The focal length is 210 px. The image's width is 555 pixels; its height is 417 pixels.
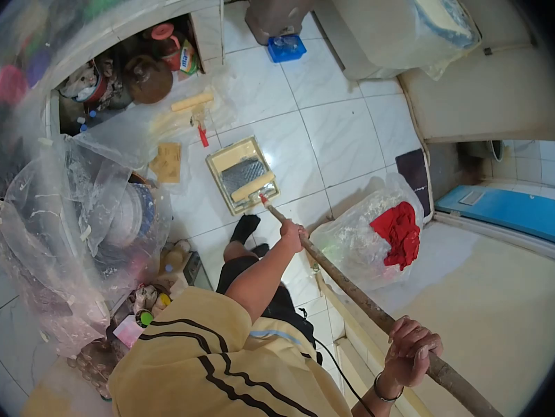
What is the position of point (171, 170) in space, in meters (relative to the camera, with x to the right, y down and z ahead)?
(-0.571, -0.207, 1.049)

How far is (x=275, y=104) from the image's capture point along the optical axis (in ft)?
3.668

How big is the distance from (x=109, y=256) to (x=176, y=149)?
2.197ft

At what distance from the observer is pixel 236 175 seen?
3.634 ft

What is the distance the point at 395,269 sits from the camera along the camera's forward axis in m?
0.904

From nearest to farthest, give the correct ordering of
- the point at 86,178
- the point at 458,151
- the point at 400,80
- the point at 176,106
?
1. the point at 86,178
2. the point at 176,106
3. the point at 400,80
4. the point at 458,151

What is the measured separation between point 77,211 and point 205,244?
717 millimetres

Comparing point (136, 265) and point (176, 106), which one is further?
point (176, 106)

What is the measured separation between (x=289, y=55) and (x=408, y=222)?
1.122 m

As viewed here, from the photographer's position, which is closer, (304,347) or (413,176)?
(304,347)

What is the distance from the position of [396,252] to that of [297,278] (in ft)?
2.272

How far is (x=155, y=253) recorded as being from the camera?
0.774 metres

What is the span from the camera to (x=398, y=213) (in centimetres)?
89.7

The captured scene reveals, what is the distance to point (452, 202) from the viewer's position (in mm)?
1365

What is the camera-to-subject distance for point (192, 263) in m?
0.978

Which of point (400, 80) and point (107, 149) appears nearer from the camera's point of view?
point (107, 149)

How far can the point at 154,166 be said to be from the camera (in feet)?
3.342

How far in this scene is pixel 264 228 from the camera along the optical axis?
3.893 feet

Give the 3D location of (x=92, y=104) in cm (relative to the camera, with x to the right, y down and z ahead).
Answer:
(-85.9, -49.7, 63.0)

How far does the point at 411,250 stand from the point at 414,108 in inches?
41.62

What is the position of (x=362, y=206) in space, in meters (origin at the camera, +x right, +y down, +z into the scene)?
(0.401, -0.008, 0.951)

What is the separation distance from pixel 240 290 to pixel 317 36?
147.7cm

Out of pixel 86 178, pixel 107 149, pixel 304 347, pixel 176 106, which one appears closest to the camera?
pixel 304 347
